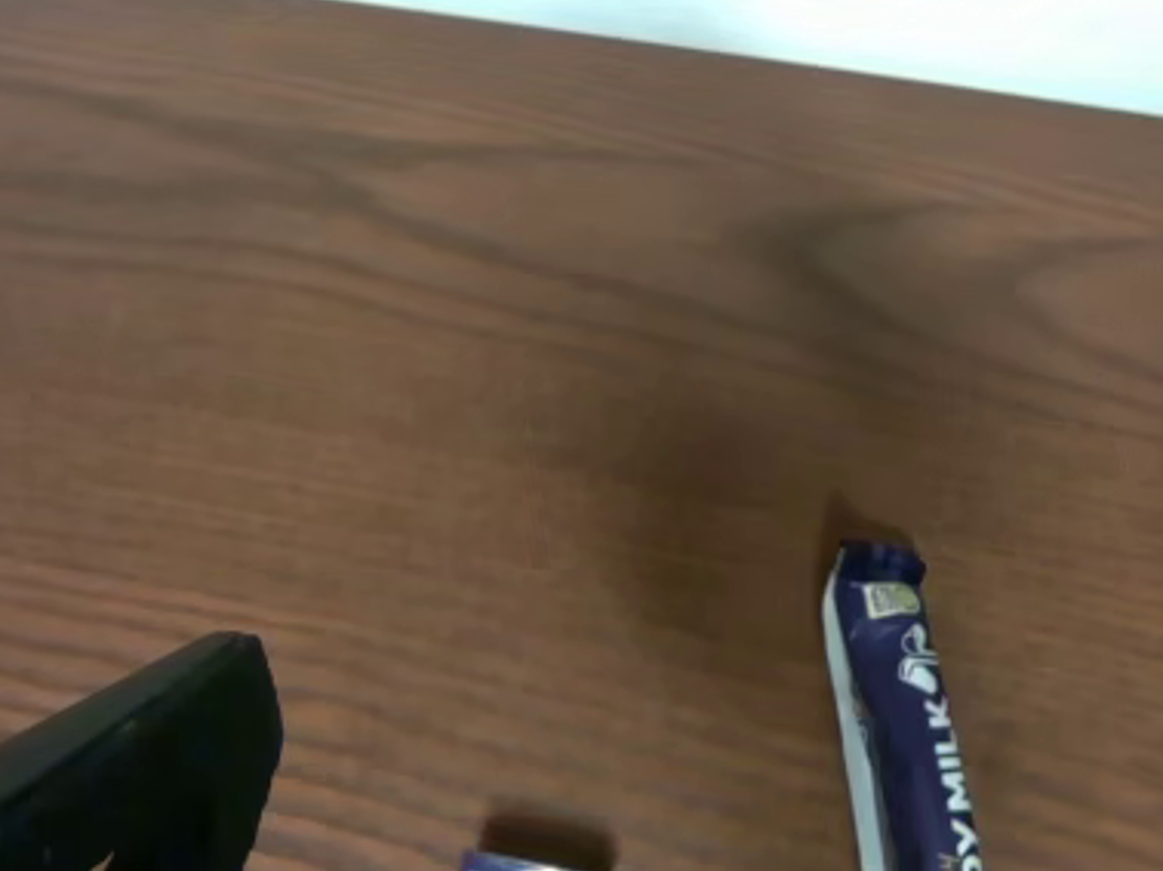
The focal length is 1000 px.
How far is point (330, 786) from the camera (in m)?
0.30
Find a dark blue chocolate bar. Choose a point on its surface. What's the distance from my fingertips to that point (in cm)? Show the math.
Where the fingertips would meet: at (718, 690), depth ≈ 9.5 cm
Dark blue chocolate bar: at (893, 709), depth ≈ 29.2 cm
Forward = object depth - fingertip depth = 29.2 - 9.5 = 19.7 cm
Right of the fingertips ≈ 4.9 cm
Down from the fingertips ≈ 7.5 cm
Distance = √(forward² + right² + down²) = √(19.7² + 4.9² + 7.5²) = 21.6 cm
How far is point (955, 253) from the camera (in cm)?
40.3
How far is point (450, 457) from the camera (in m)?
0.35
